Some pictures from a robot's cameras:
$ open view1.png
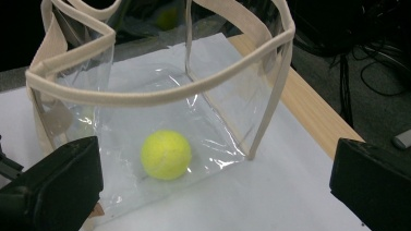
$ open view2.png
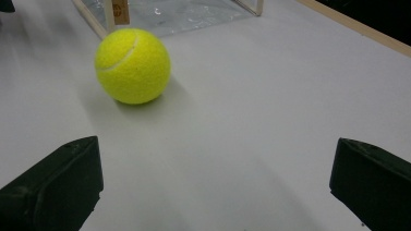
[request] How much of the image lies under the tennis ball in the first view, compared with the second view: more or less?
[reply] Less
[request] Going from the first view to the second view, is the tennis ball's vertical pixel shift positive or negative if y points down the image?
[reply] Negative
